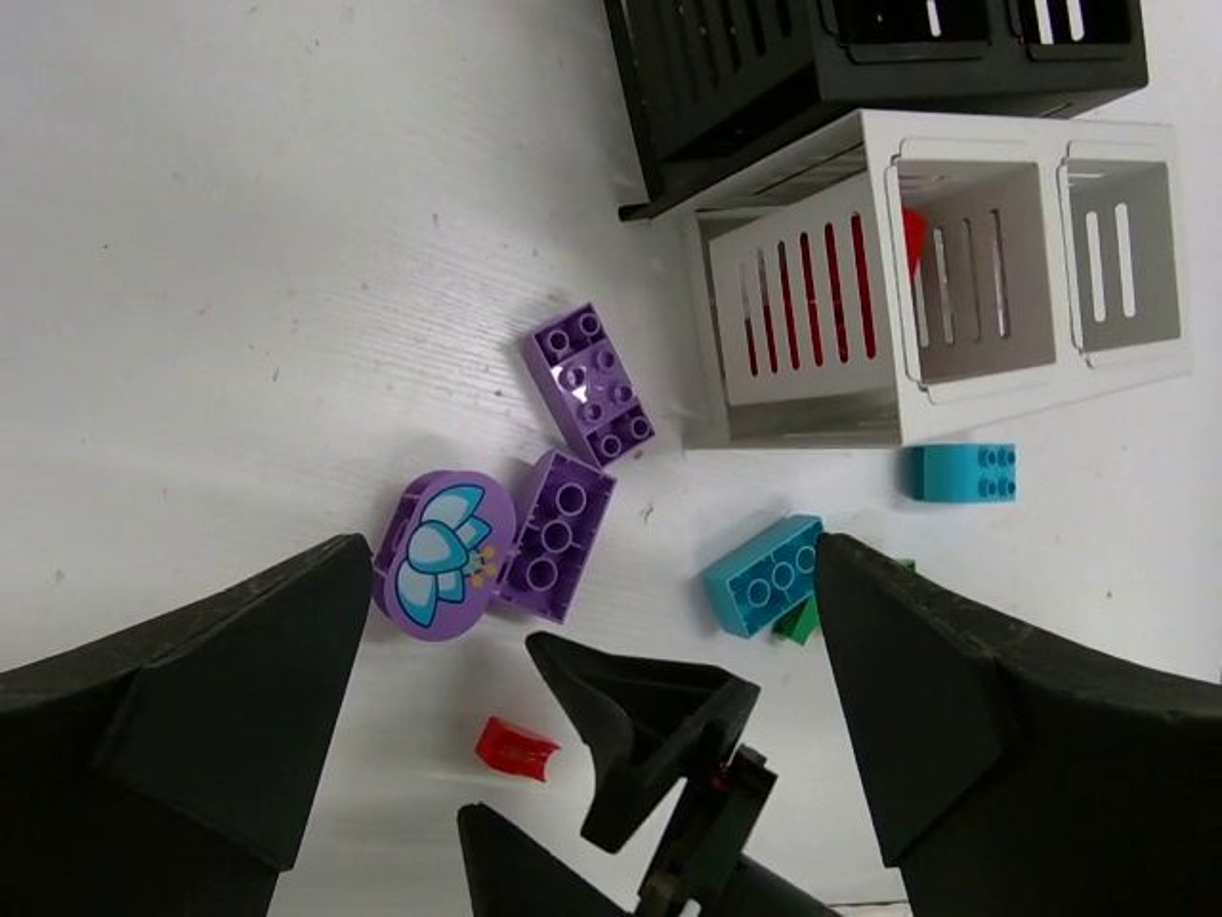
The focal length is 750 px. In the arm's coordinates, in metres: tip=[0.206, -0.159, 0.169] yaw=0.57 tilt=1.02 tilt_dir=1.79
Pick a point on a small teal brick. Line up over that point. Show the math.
Small teal brick: pixel (760, 581)
Spot straight below the gripper: (422, 528)
Gap right in the picture ≈ 0.160 m
Gap up in the picture ≈ -0.030 m
Picture right, in the arm's axes = (cos(yaw), sin(yaw)) = (cos(0.57), sin(0.57)) = (0.842, 0.540)
Picture up, in the arm's axes = (-sin(yaw), cos(yaw)) = (-0.540, 0.842)
Move = gap right × picture right + gap up × picture up = 0.160 × (0.842, 0.540) + (-0.030) × (-0.540, 0.842) = (0.151, 0.061) m
Target = tip + move = (0.206, -0.159) + (0.151, 0.061) = (0.357, -0.098) m
Length of the move = √(0.151² + 0.061²) = 0.163 m
Already lined up (within 0.02 m)? 0.163 ≥ 0.02, so no
